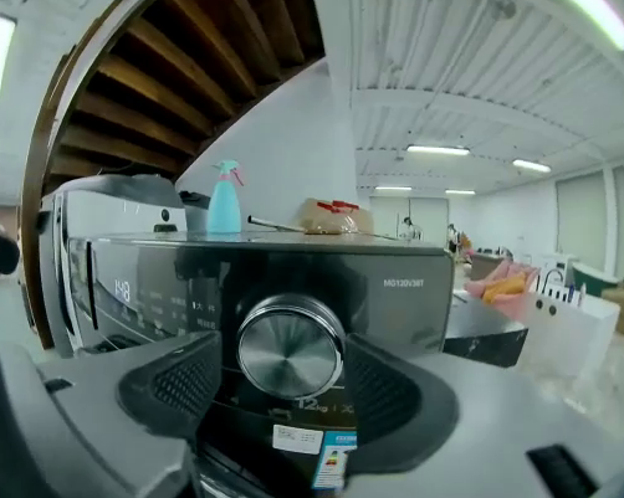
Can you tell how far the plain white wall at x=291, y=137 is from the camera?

Approximately 60.1 inches

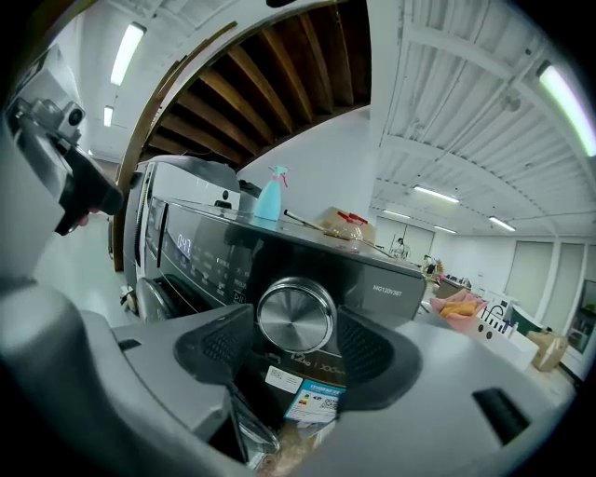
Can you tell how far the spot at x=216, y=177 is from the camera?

Approximately 25.0 inches

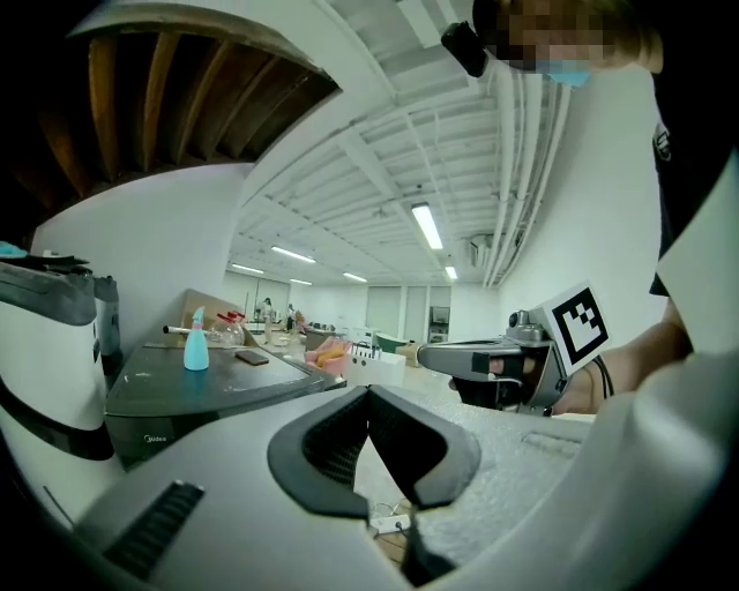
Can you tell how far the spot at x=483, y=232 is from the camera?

Approximately 101.7 inches

